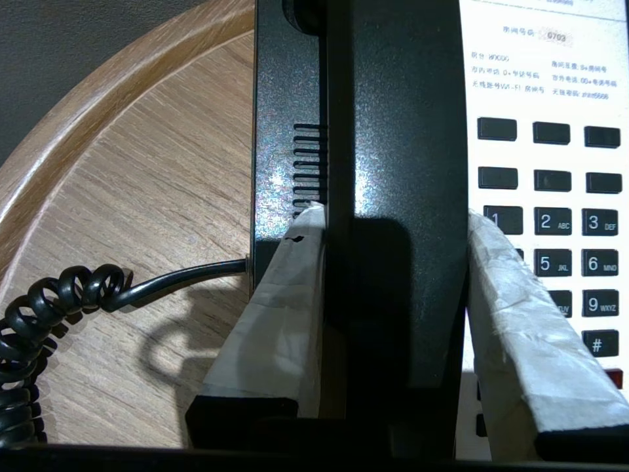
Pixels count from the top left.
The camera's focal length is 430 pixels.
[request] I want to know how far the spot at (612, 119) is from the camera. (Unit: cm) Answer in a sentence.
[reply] The depth of the spot at (612, 119) is 14.3 cm.
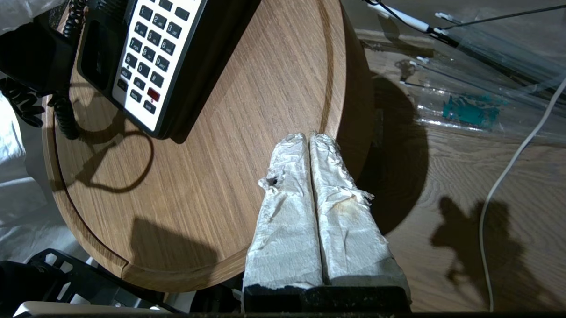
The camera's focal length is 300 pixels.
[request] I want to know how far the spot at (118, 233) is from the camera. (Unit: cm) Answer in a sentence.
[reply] The depth of the spot at (118, 233) is 33.6 cm.
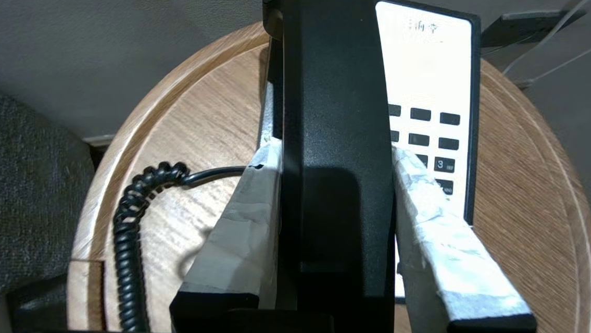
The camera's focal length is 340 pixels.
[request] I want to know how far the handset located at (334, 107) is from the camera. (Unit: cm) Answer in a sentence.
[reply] The depth of the handset located at (334, 107) is 9.8 cm.
